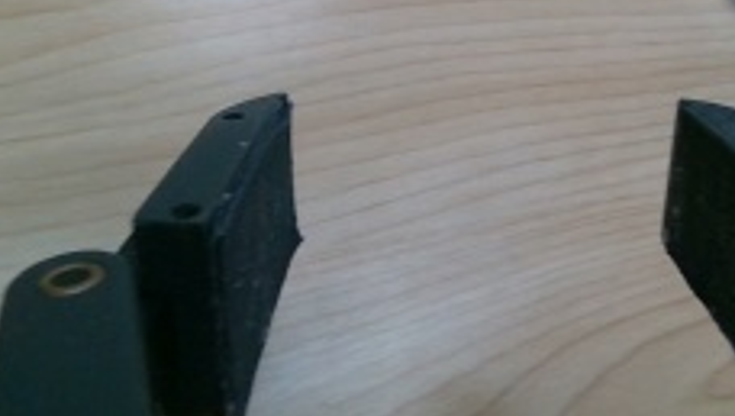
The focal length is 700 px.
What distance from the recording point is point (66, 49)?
0.459 feet

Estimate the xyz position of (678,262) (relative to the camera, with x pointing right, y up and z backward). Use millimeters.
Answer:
(45, -8, -99)

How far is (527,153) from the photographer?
0.157 meters

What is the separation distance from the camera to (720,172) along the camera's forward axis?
0.085 meters

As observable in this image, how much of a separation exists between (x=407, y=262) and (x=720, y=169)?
0.063 m

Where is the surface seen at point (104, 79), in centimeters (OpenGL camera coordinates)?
(-5.1, 2.5, -13.9)

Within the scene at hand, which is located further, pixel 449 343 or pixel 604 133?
pixel 604 133

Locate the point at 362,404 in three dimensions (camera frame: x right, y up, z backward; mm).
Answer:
(-1, -32, -118)

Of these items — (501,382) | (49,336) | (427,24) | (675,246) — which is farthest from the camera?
(427,24)

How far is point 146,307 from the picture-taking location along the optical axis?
72 mm

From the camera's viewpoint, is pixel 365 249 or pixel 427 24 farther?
pixel 427 24

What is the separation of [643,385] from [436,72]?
0.081 metres

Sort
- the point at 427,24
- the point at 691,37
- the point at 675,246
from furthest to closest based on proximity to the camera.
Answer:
the point at 691,37 → the point at 427,24 → the point at 675,246

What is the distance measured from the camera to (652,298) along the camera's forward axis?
14.4 cm

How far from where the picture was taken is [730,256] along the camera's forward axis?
0.276 feet

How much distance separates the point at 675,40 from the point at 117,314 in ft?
0.598

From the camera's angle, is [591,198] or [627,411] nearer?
[627,411]

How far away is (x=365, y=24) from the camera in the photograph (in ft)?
0.542

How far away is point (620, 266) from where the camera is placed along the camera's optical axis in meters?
0.146

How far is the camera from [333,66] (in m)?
0.156

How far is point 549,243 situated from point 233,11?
86 mm

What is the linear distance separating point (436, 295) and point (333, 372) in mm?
25
